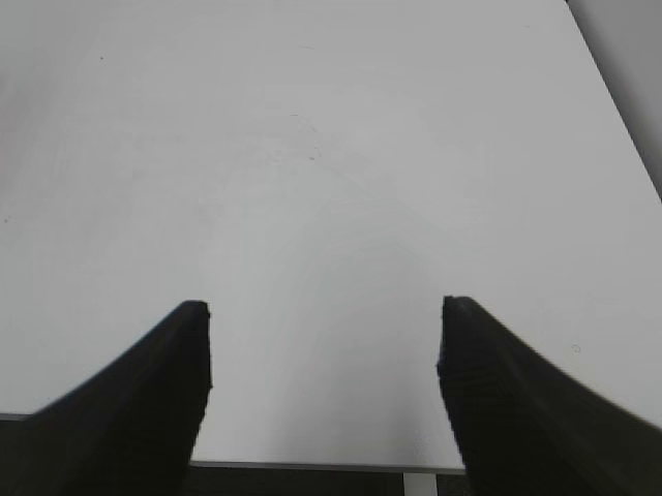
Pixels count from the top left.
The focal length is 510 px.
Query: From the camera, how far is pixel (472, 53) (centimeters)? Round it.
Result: 59 centimeters.
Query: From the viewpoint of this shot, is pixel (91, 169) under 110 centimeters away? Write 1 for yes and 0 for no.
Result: 1
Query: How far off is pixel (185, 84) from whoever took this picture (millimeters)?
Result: 532 millimeters.
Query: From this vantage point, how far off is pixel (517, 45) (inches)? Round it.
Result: 24 inches.
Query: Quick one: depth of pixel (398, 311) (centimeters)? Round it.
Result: 38 centimeters.
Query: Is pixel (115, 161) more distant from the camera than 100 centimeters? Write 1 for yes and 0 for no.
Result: 0
